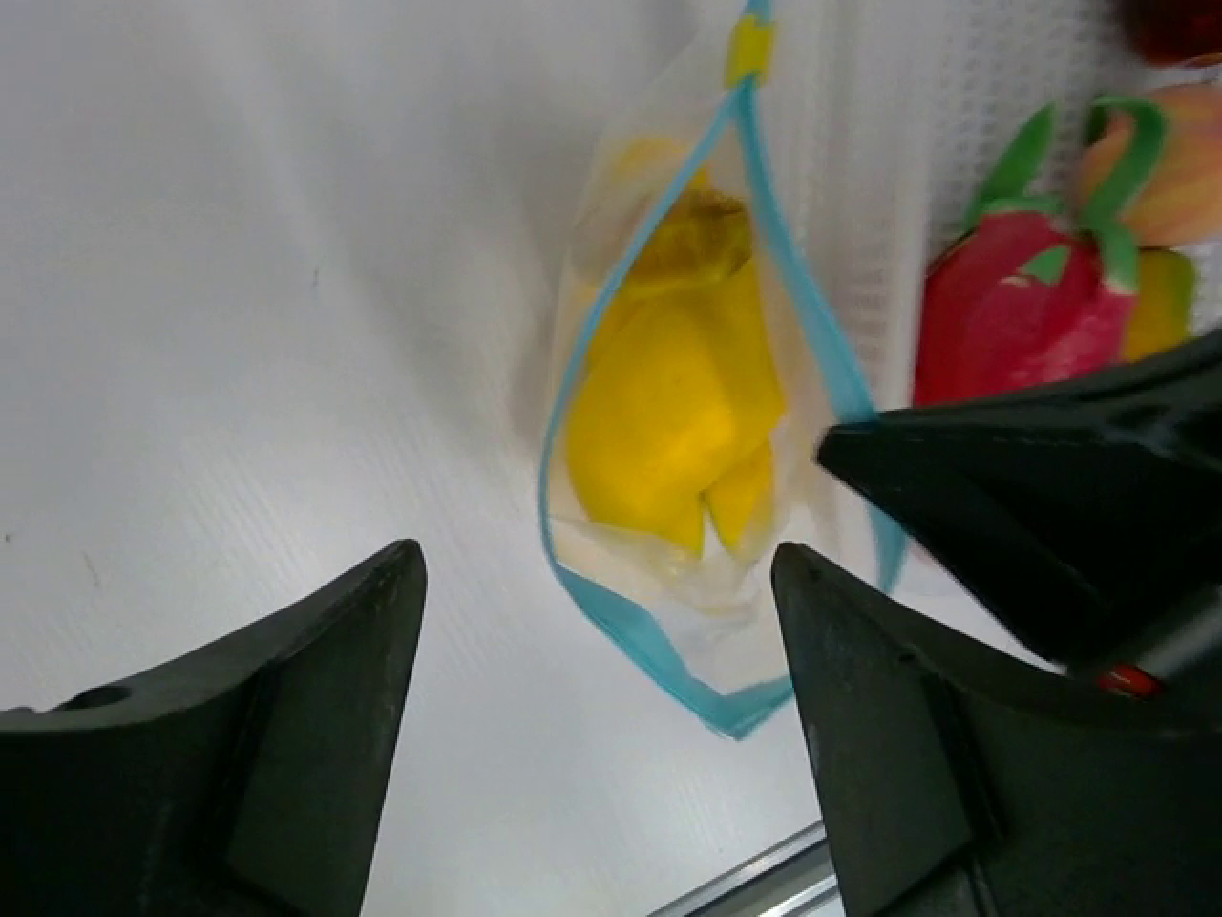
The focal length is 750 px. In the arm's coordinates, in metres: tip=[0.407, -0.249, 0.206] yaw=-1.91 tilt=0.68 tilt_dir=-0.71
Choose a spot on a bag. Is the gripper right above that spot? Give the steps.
Bag: at (707, 363)
Spot straight below the gripper: (486, 408)
Gap right in the picture ≈ 0.065 m
Gap up in the picture ≈ 0.027 m
Picture right, in the arm's axes = (cos(yaw), sin(yaw)) = (cos(-1.91), sin(-1.91)) = (-0.333, -0.943)
Picture up, in the arm's axes = (-sin(yaw), cos(yaw)) = (0.943, -0.333)
Move = gap right · picture right + gap up · picture up = 0.065 · (-0.333, -0.943) + 0.027 · (0.943, -0.333) = (0.004, -0.070) m
Goal = tip + move = (0.407, -0.249) + (0.004, -0.070) = (0.411, -0.319) m
Length of the move = √(0.004² + (-0.070)²) = 0.070 m
Lined up (within 0.02 m)? 0.070 ≥ 0.02, so no
